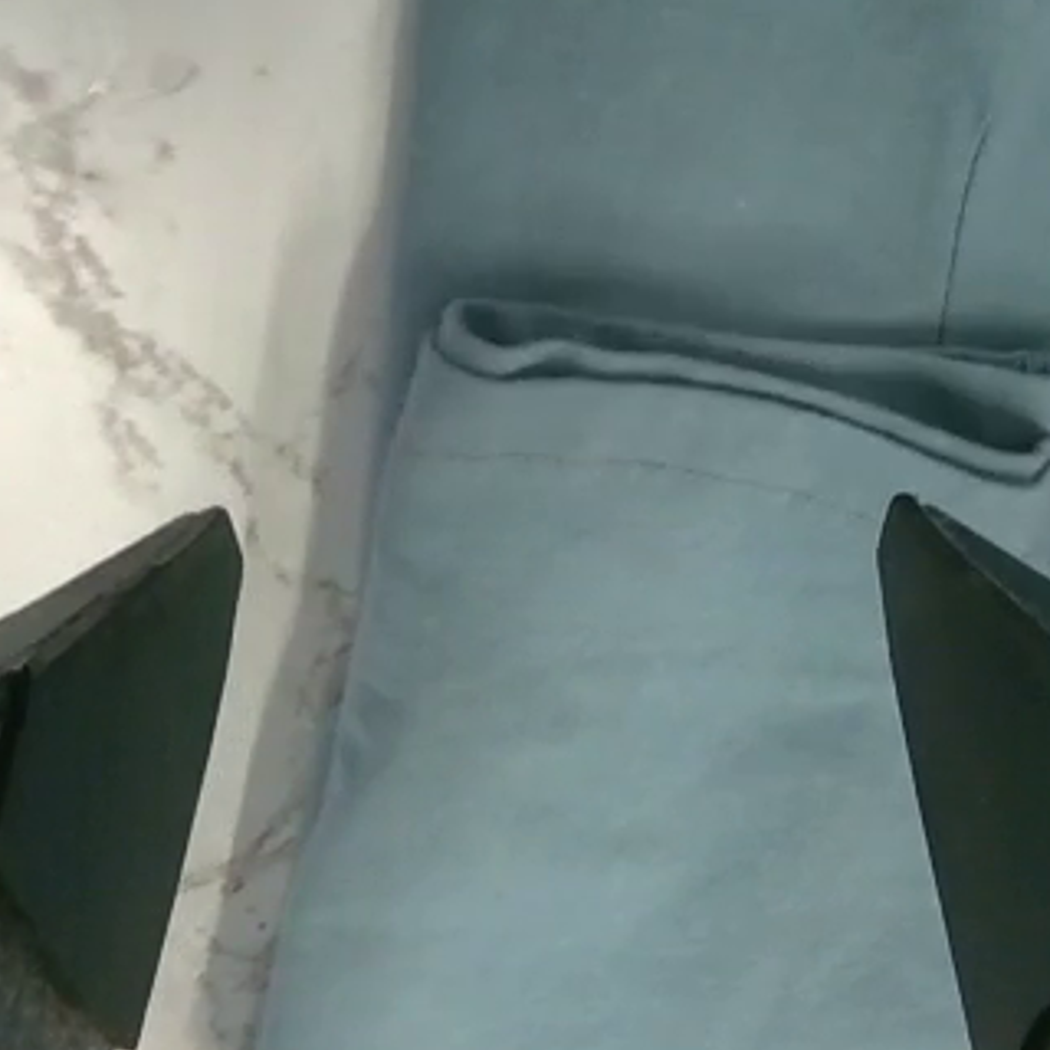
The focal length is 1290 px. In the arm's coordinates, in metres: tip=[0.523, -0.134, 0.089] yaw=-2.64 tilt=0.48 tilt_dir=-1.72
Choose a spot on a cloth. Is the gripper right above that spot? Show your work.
Cloth: at (1002, 44)
Going straight down, the gripper lands at: (450, 334)
Error right in the picture ≈ 0.101 m
Error up in the picture ≈ 0.031 m
Picture right, in the arm's axes = (cos(yaw), sin(yaw)) = (cos(-2.64), sin(-2.64)) = (-0.877, -0.481)
Picture up, in the arm's axes = (-sin(yaw), cos(yaw)) = (0.481, -0.877)
Move = error right * picture right + error up * picture up = 0.101 * (-0.877, -0.481) + 0.031 * (0.481, -0.877) = (-0.074, -0.076) m
Target = tip + move = (0.523, -0.134) + (-0.074, -0.076) = (0.449, -0.210) m
Distance to move = sqrt((-0.074)^2 + (-0.076)^2) = 0.106 m
Lined up (within 0.02 m)? 0.106 >= 0.02, so no
